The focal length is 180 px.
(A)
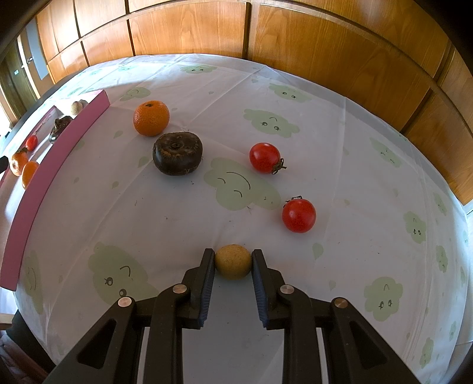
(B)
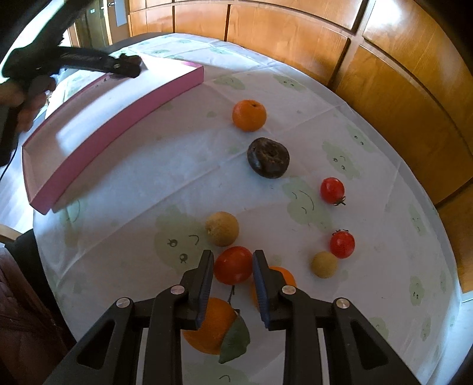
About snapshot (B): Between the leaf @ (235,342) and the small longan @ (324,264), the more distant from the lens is the small longan.
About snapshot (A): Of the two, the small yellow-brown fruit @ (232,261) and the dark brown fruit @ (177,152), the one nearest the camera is the small yellow-brown fruit.
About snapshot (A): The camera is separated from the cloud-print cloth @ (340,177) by 164mm.
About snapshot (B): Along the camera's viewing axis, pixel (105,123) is 145mm out.
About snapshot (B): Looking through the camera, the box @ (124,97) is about 212mm away.
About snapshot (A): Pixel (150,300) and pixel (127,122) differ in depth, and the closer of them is pixel (150,300).
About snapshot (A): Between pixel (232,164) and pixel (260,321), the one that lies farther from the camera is pixel (232,164).
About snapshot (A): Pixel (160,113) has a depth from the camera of 151mm.
